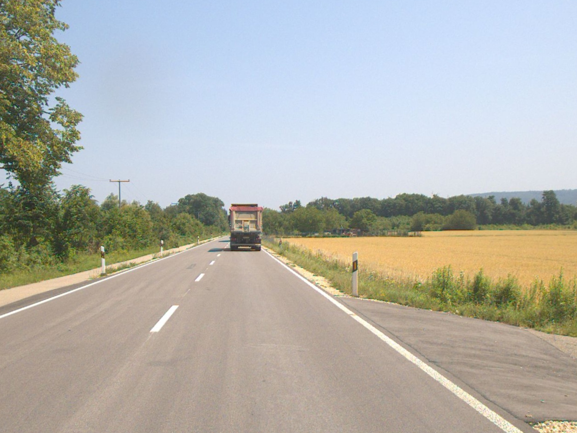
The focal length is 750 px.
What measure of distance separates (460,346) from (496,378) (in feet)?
7.75

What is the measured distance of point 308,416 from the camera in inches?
248

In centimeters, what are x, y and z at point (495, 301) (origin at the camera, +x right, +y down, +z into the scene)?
(465, 183, 1700)

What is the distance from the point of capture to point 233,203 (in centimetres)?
6805

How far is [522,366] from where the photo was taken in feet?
31.0

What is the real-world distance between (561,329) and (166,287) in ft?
34.8

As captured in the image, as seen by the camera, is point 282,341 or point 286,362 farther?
point 282,341

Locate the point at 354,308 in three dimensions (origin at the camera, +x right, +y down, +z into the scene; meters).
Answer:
(1.32, 1.76, 15.01)

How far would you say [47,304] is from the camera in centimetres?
1670

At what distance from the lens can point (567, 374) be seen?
9.52 m

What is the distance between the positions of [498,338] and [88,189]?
57575mm

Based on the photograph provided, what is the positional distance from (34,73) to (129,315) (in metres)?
26.5

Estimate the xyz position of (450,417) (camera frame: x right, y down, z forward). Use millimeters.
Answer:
(1345, 1594, 6258)

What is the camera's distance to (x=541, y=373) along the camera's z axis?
9.11 meters

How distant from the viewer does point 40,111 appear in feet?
114

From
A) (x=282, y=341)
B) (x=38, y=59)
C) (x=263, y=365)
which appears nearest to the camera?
(x=263, y=365)

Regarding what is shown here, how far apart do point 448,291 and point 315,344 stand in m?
7.83

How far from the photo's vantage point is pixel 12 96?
112ft

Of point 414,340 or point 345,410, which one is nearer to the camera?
point 345,410

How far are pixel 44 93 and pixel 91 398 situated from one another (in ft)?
102

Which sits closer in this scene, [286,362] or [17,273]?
[286,362]

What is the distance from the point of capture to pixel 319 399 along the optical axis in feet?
22.4

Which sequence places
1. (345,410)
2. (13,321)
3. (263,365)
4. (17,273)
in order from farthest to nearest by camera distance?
(17,273) → (13,321) → (263,365) → (345,410)
